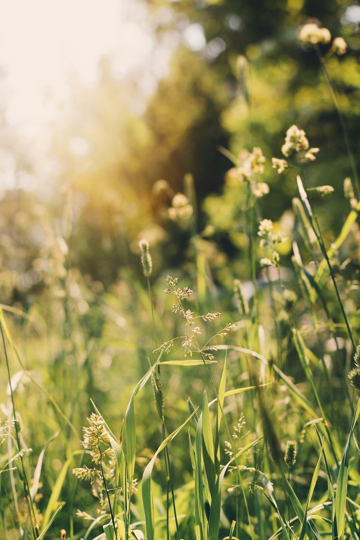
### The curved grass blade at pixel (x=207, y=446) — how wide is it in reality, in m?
Around 0.009 metres.

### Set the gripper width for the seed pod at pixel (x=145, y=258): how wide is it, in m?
Around 0.009 metres.

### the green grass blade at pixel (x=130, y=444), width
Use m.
Around 0.007 metres.

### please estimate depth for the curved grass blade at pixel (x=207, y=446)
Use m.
Around 0.390 metres.

